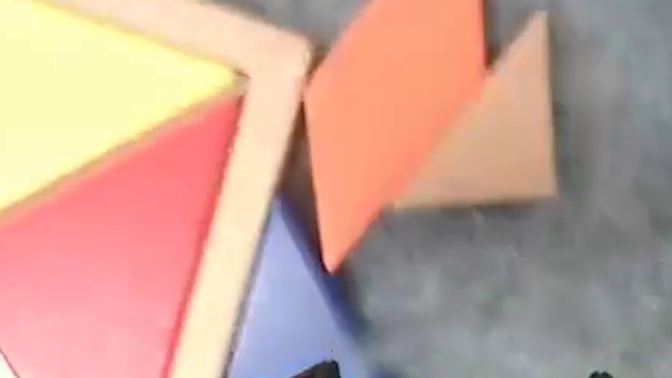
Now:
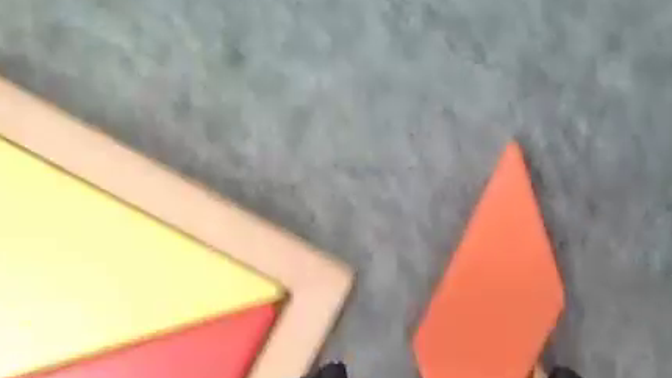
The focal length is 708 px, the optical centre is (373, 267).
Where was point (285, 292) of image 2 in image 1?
[243, 78]
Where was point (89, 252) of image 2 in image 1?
[37, 73]
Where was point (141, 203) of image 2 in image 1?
[75, 9]
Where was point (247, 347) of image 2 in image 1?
[218, 146]
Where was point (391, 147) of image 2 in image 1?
out of view
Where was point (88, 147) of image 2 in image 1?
out of view
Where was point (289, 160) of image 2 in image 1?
out of view
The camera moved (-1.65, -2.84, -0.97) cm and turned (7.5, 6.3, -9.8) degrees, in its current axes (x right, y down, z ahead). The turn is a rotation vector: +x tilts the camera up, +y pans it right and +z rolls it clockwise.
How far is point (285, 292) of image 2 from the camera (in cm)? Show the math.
Same point in image 1: (243, 78)
Lens distortion: small
Without the rotation = (243, 78) rotated by (-7.5, -6.3, 9.8) degrees = (192, 145)
Disparity in y = 145 - 292 = -147 px
Pixels from centre = 145 - 267 = -122 px
Depth = (focal length * move down - pixels from centre * move ahead) / disparity = (708 * (-2.84) - (-122) * (-0.97)) / (-147) = (-2010.72 - 118.34) / (-147) = -2129.06 / (-147) = 14.5 cm
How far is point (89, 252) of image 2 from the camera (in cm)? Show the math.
Same point in image 1: (37, 73)
Lens distortion: small
Without the rotation = (37, 73) rotated by (-7.5, -6.3, 9.8) degrees = (-19, 99)
Disparity in y = 99 - 252 = -153 px
Pixels from centre = 99 - 267 = -168 px
Depth = (focal length * move down - pixels from centre * move ahead) / disparity = (708 * (-2.84) - (-168) * (-0.97)) / (-153) = (-2010.72 - 162.96) / (-153) = -2173.68 / (-153) = 14.2 cm
